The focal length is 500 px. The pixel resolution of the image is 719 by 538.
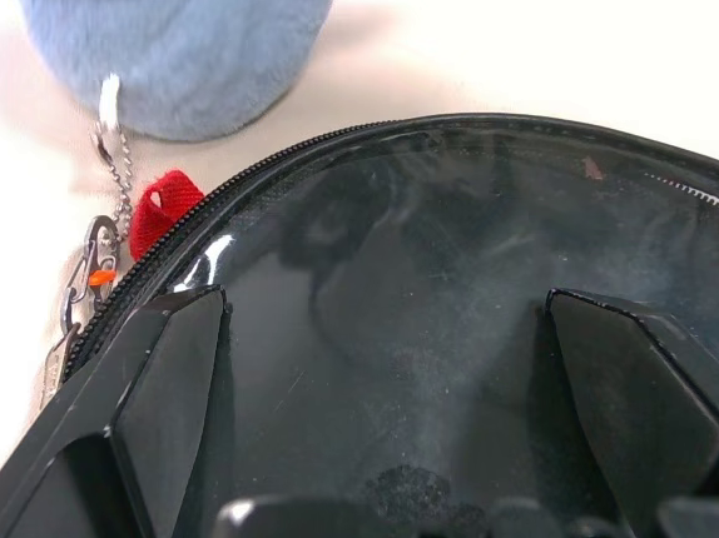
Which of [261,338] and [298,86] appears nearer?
[261,338]

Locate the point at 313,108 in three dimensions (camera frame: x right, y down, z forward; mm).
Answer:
(-15, -53, 160)

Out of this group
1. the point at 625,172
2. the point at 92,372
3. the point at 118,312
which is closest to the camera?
the point at 92,372

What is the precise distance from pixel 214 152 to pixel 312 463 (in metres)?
0.099

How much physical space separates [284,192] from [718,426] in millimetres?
94

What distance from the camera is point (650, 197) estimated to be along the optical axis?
128 mm

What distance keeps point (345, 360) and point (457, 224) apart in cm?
4.5

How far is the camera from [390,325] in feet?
0.348

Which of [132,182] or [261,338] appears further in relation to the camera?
[132,182]

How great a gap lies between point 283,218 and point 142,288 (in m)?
0.035

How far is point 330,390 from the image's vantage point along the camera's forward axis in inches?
3.83

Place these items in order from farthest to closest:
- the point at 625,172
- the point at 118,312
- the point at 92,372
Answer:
the point at 625,172
the point at 118,312
the point at 92,372

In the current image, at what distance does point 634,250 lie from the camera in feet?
0.394

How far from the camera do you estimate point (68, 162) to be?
0.145 m

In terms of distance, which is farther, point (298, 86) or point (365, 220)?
point (298, 86)

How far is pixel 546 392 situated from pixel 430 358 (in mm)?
24

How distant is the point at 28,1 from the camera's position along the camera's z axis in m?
0.124

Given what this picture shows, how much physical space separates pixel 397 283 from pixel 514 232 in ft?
0.109

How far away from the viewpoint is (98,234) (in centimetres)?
13.0

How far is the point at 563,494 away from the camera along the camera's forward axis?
0.291 ft

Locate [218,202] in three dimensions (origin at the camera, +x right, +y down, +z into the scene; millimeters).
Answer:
(-33, -16, 113)

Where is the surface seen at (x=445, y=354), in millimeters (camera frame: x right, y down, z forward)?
(18, 18, 103)

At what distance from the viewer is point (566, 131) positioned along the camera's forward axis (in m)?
0.135
